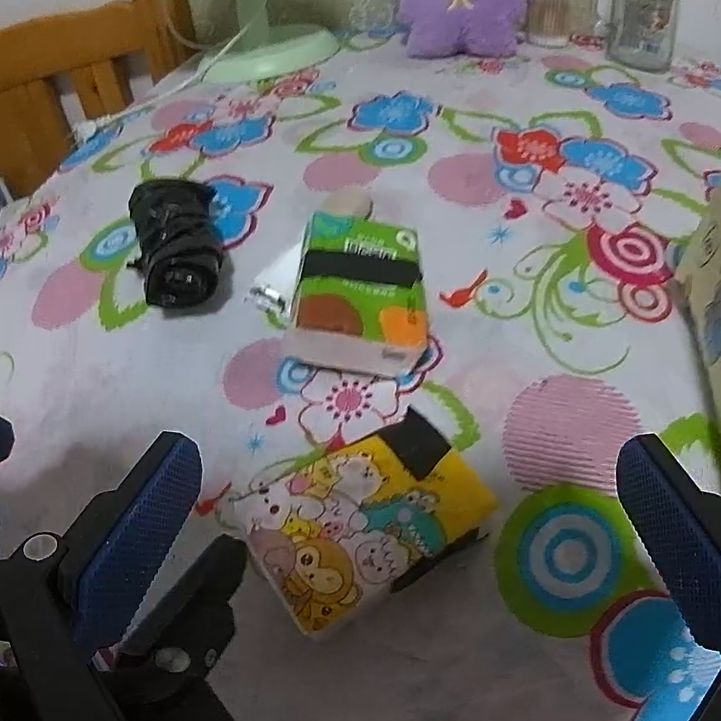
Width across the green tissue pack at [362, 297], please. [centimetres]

5.6 cm.

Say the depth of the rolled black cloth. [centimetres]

23.4 cm.

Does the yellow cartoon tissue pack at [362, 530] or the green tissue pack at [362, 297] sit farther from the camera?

The green tissue pack.

